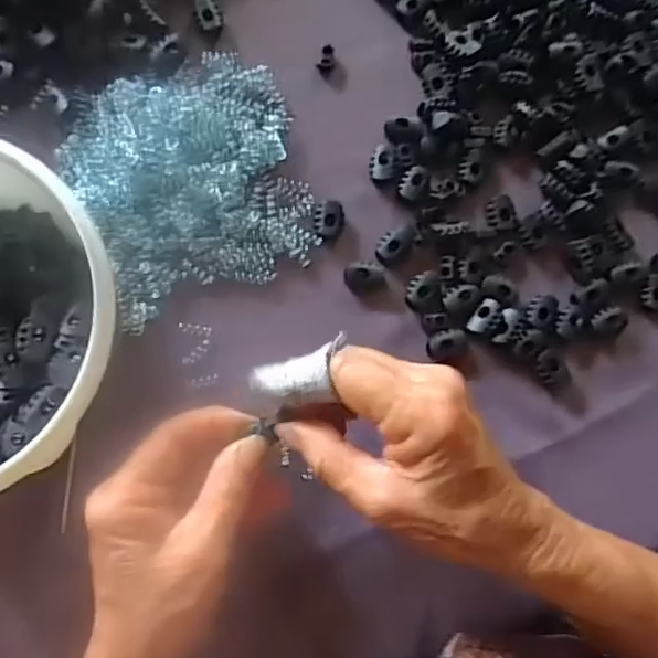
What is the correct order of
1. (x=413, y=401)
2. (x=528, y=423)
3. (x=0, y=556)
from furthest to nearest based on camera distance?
1. (x=528, y=423)
2. (x=0, y=556)
3. (x=413, y=401)

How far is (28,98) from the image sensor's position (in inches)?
13.14

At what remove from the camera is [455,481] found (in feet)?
0.794

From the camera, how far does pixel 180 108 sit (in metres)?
0.334

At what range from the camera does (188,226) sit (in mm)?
333

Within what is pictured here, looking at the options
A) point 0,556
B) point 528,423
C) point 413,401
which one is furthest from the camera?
point 528,423

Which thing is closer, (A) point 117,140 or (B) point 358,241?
(A) point 117,140

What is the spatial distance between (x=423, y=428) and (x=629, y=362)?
0.196m

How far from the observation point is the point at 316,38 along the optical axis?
1.226ft

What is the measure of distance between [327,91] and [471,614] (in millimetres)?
310

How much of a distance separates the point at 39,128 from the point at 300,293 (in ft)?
0.575

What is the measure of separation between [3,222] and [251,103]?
5.96 inches

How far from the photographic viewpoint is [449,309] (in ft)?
1.164

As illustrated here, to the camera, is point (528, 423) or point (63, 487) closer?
point (63, 487)

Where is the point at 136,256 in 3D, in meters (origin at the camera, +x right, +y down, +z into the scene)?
(-0.106, -0.040, 0.329)

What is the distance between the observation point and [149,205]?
1.075 ft

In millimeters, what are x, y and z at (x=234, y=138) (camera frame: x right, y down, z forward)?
(-54, -107, 343)

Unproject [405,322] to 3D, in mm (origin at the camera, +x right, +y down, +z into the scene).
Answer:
(42, -4, 358)

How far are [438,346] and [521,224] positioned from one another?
0.298 ft

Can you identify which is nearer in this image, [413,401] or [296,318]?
[413,401]

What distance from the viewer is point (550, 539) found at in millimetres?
259

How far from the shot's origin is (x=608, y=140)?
1.270 feet

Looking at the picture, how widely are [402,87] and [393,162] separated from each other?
0.051 meters
